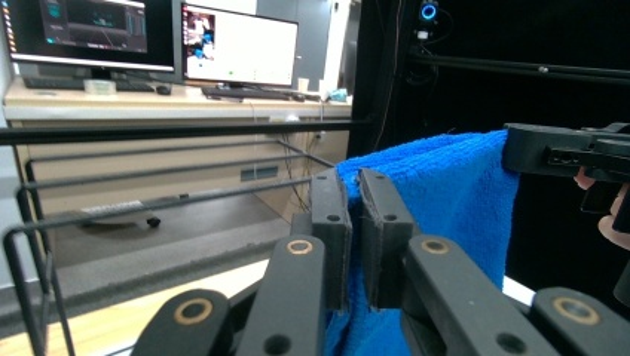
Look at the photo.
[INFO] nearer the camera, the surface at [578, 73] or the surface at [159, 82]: The surface at [578, 73].
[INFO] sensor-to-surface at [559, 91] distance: 111.0 centimetres.
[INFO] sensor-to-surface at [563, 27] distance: 108.2 centimetres.
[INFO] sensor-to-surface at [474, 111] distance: 136.7 centimetres.
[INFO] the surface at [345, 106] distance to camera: 181.8 centimetres.
